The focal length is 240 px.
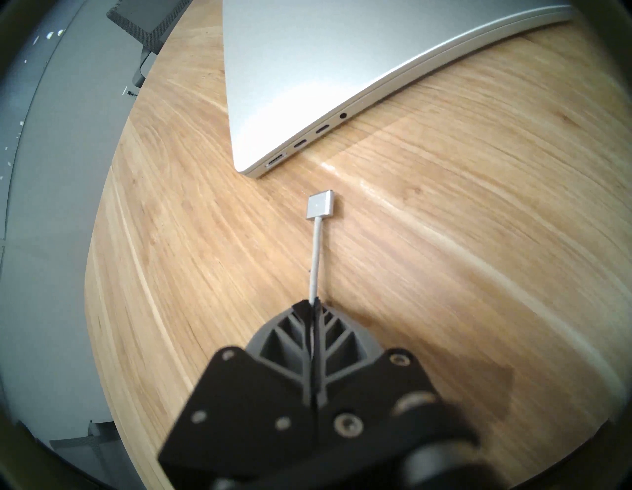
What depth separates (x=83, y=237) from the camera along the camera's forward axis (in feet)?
6.153

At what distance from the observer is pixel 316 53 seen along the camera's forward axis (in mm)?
124

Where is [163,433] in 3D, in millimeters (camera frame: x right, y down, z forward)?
(-155, 196, 202)

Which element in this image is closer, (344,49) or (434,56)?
(434,56)

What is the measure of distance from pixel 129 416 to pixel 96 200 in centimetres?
237.2

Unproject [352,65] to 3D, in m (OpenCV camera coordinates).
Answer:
(0.019, -0.089, 0.110)

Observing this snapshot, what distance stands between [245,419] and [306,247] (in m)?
0.089

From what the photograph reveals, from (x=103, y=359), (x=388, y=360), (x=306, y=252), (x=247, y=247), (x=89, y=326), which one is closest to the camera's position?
(x=388, y=360)

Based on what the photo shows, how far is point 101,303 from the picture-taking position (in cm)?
35.2

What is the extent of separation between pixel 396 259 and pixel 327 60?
4.37 inches

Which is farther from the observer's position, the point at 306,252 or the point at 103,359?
the point at 103,359

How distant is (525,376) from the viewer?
72mm

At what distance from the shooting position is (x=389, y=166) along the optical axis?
0.112m

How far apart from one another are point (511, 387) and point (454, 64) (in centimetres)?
14.2

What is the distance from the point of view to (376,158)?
0.378ft

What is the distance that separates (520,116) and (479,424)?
12.5 centimetres

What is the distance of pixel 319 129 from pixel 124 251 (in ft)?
1.047

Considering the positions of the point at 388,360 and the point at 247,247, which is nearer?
the point at 388,360

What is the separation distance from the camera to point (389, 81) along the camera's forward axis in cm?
10.3

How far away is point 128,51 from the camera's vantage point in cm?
137.0

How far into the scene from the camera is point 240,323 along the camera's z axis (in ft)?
0.503

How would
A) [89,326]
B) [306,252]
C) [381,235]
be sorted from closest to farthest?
[381,235] < [306,252] < [89,326]

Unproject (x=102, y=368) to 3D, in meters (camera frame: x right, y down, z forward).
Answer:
(-0.366, 0.216, 0.338)
